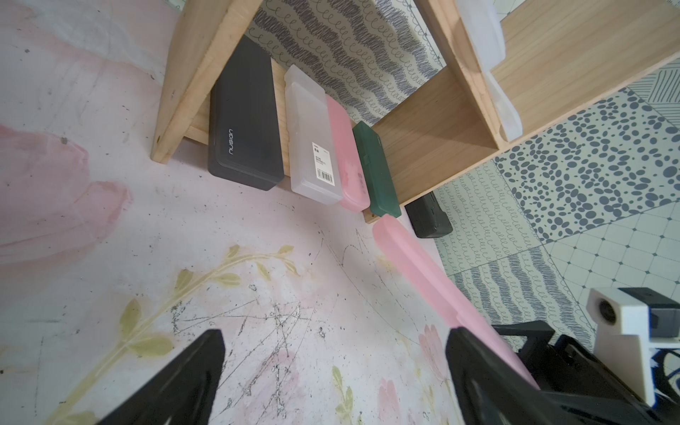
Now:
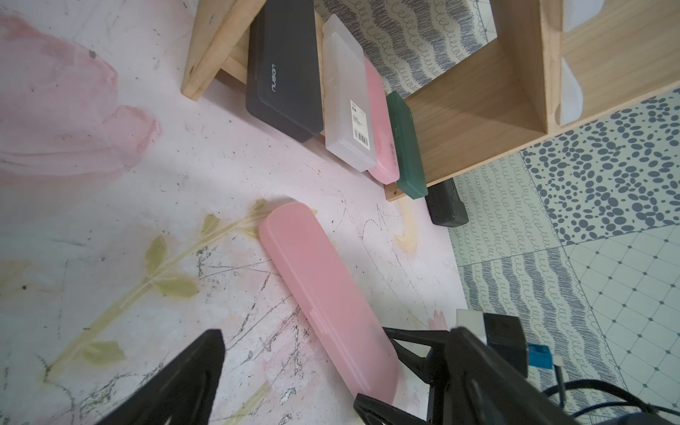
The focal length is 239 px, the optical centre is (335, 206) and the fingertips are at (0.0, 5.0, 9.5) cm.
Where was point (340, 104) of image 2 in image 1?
[301, 149]
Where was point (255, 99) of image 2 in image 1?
[215, 162]
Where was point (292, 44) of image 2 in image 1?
[249, 105]
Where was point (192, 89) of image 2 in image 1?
[160, 155]
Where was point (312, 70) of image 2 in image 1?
[270, 124]
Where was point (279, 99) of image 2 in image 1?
[237, 160]
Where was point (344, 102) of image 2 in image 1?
[306, 146]
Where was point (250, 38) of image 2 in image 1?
[211, 106]
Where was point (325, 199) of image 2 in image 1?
[301, 234]
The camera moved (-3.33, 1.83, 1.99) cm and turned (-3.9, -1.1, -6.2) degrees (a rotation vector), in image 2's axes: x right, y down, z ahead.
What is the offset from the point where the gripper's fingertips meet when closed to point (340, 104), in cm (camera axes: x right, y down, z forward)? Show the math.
Match in image 1: (301, 149)
Lens distortion: small
Corrected for the turn = (301, 149) rotated by (3.9, 1.1, 6.2) degrees = (312, 129)
Disparity in x = 312 − 340 = -28 px
Pixels from centre = 312 − 335 = -23 px
Depth = (focal length × move right − pixels from centre × move ahead) ÷ disparity = (239 × (-3.33) − (-23) × 1.99) ÷ (-28) = (-795.87 − (-45.77)) ÷ (-28) = -750.1 ÷ (-28) = 26.8 cm
Right of the camera ≈ 0.5 cm
Down from the camera ≈ -10.8 cm
Offset = (right, down, depth) − fingertips = (0.5, -10.8, 26.8) − (0.0, 5.0, 9.5) = (0.5, -15.8, 17.3) cm
Between the fingers? no
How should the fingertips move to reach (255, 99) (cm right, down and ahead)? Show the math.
Match in image 1: (215, 162)
Lens distortion: small, but non-square pixels can throw off triangulation
Depth by eye ≈ 18.7 cm
Right of the camera ≈ -6.3 cm
Down from the camera ≈ -7.9 cm
Offset = (right, down, depth) − fingertips = (-6.3, -7.9, 18.7) − (0.0, 5.0, 9.5) = (-6.3, -12.9, 9.2) cm
Between the fingers? no
